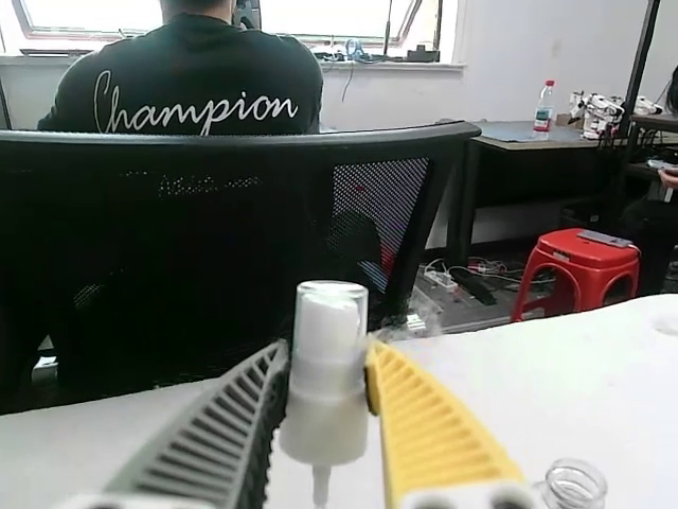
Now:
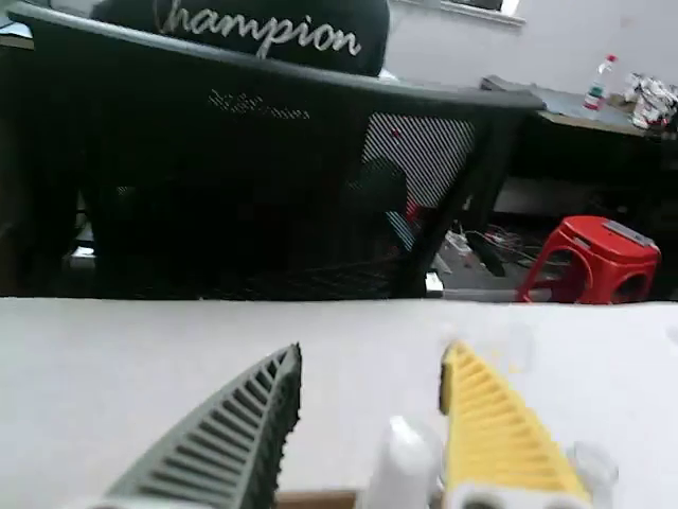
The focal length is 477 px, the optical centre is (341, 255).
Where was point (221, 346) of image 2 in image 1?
hidden
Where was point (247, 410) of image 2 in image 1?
on the gripper
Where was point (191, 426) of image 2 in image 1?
on the gripper
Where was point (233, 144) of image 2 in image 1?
[188, 223]
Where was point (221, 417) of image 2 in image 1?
on the gripper
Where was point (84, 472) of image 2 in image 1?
out of view
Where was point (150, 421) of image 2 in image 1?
out of view
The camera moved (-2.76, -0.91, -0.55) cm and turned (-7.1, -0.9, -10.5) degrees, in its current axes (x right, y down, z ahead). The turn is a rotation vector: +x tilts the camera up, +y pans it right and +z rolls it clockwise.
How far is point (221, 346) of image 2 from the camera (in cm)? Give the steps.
Same point in image 1: hidden, so can't triangulate
Depth by eye ≈ 44.0 cm
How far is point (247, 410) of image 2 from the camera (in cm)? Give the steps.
Same point in image 1: it moves with the camera, so can't triangulate
Depth by eye ≈ 9.6 cm
